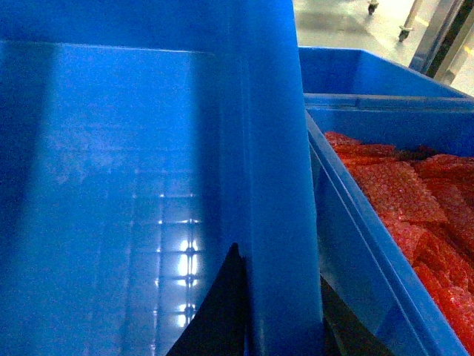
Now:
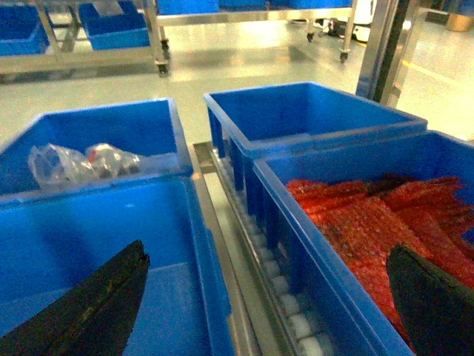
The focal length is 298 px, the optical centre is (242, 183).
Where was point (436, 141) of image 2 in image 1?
out of view
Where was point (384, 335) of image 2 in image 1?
[389, 249]
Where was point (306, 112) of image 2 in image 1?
[353, 80]
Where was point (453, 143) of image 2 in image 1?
out of view
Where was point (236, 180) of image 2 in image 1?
hidden
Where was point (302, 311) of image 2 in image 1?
hidden
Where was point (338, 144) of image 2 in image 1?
[380, 107]
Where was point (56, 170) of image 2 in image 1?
hidden
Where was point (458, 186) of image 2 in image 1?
out of view
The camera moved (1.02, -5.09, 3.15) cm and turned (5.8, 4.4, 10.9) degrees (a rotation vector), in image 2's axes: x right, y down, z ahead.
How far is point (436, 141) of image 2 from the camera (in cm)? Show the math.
Match in image 1: out of view, so can't triangulate
Estimated depth ≈ 53.6 cm
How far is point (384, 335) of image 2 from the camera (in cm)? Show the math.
Match in image 1: (389, 249)
Lens distortion: small
Without the rotation = (389, 249) rotated by (-5.8, -4.4, -10.9) degrees = (377, 251)
Disparity in y = 251 - 335 = -84 px
Pixels from centre = 251 - 183 = 68 px
Depth = (focal length × move down - pixels from centre × move ahead) / disparity = (298 × (-5.09) - 68 × 3.15) / (-84) = (-1516.82 - 214.2) / (-84) = -1731.02 / (-84) = 20.6 cm
